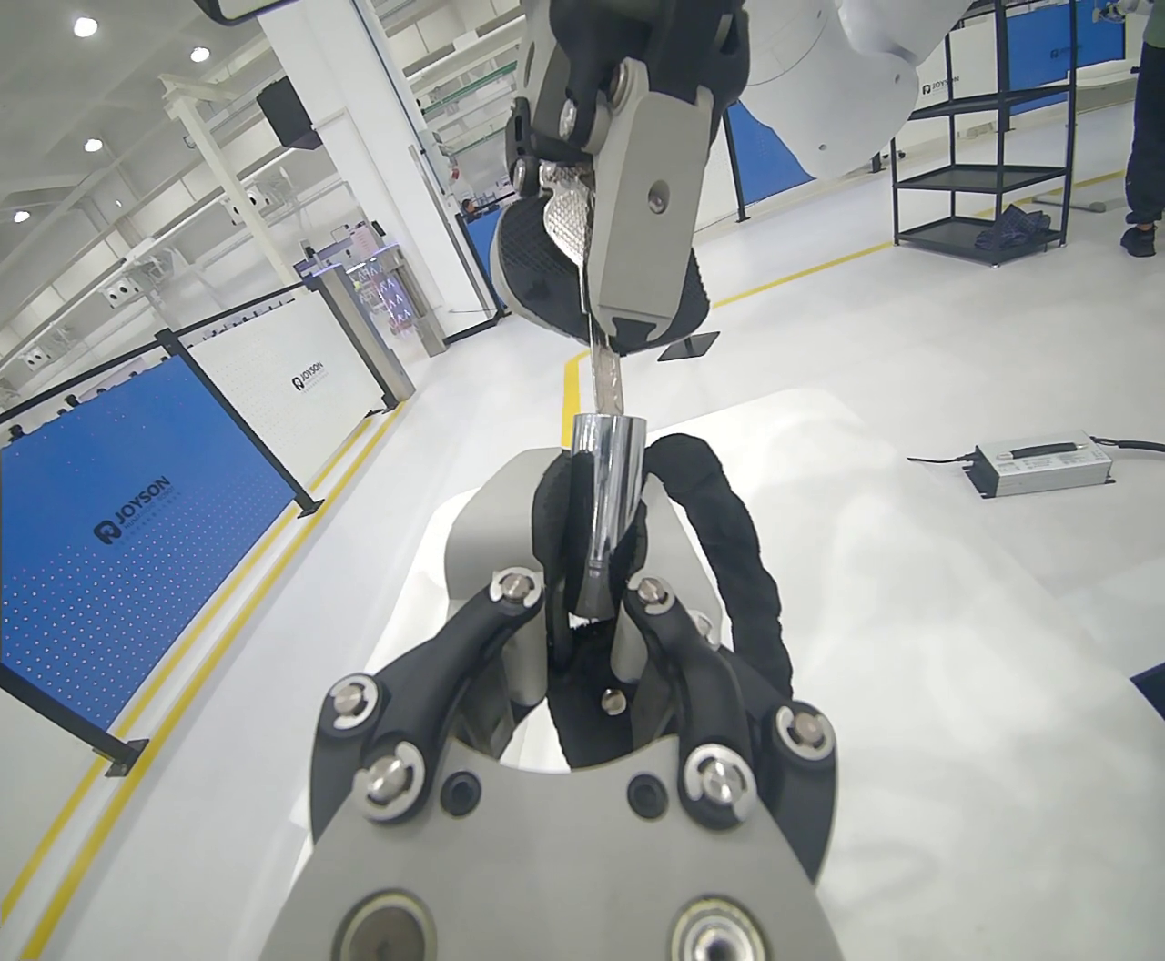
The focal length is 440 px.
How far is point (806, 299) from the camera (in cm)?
238.9
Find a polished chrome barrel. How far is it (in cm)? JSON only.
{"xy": [608, 441], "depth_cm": 10.2}
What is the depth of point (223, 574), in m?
2.075
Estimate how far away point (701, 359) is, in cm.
230.3
